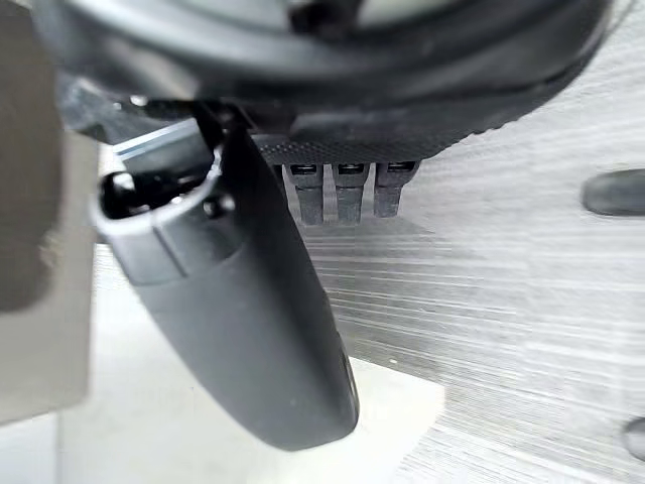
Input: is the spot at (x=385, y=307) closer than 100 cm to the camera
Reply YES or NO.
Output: YES.
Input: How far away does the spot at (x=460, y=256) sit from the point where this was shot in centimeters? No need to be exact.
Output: Around 60 cm.
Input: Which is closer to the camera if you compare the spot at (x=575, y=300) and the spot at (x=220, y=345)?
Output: The spot at (x=220, y=345).
